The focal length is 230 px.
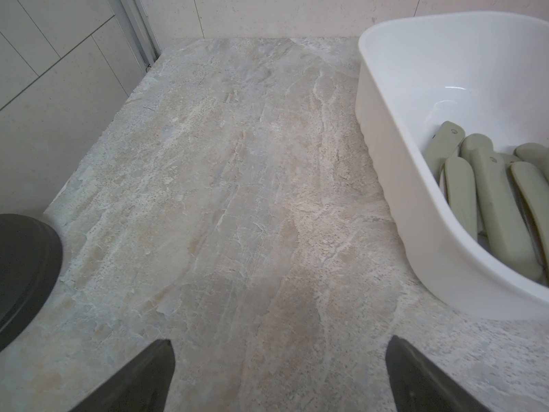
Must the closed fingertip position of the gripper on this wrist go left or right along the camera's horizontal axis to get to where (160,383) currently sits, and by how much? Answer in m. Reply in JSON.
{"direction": "left", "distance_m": 0.045}

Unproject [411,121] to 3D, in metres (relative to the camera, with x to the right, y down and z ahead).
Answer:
(0.134, -0.077, 0.223)

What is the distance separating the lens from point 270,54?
0.33 m

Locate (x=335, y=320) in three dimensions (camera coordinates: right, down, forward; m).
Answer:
(0.037, 0.066, 0.137)

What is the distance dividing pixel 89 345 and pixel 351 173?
218mm

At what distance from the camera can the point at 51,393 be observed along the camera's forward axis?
132mm

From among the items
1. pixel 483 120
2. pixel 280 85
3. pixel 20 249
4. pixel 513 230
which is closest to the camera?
pixel 513 230

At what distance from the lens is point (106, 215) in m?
0.20

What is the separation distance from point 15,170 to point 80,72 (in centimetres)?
13.6

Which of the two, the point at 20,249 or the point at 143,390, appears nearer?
the point at 143,390

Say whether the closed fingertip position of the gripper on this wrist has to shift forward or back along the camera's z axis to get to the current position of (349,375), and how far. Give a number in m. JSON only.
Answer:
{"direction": "forward", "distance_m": 0.029}

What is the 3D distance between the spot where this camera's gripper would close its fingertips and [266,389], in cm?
5.0

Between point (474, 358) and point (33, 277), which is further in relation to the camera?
point (33, 277)

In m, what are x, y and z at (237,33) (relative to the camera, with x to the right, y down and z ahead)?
(-0.056, -0.247, 0.367)

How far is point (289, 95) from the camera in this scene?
0.880ft

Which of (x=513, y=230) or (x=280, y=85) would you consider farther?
(x=280, y=85)

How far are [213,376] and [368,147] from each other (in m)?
0.19

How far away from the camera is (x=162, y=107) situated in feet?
0.93

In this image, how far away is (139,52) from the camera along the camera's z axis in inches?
14.60

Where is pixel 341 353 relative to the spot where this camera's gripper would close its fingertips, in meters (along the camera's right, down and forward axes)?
(0.035, 0.025, 0.034)

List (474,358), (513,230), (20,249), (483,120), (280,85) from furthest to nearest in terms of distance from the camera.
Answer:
(280,85) > (483,120) > (20,249) > (513,230) > (474,358)

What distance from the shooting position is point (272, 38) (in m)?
0.36

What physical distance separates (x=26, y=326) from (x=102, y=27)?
0.35 m

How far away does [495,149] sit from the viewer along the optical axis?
196mm

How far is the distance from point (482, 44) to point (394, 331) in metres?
0.26

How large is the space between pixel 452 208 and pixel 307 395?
0.15m

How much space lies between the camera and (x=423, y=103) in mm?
235
